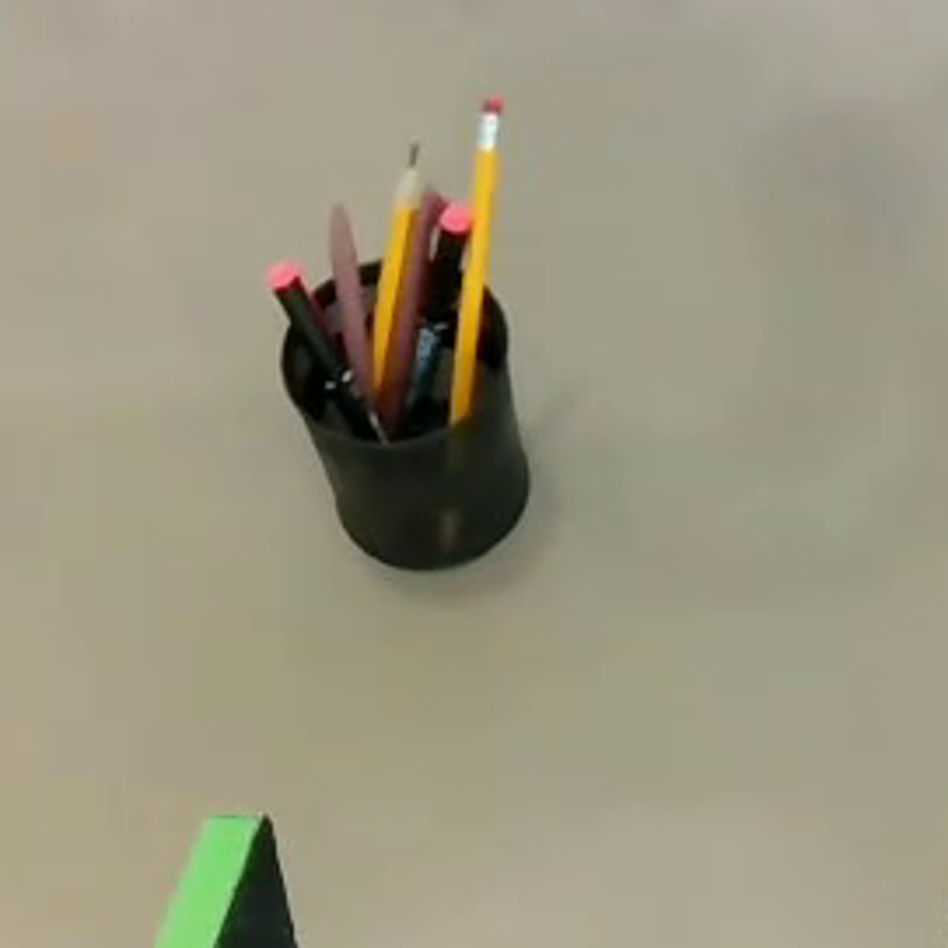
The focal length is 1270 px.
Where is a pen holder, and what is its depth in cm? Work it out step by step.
Location: (428, 498)
Endpoints: (322, 461), (517, 421)
Span in pixels = sqrt((517 - 322)**2 + (461 - 421)**2) = 199 px
True span ~ 7.5 cm
Depth = focal length * true span / span in pixels = 1270 * 7.5 / 199 = 47.9 cm
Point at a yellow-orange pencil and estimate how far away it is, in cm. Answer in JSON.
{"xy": [487, 145], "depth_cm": 42.9}
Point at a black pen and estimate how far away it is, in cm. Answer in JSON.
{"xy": [288, 285], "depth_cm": 43.9}
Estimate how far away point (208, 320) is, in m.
0.577
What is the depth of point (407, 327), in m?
0.470
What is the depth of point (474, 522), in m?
0.492
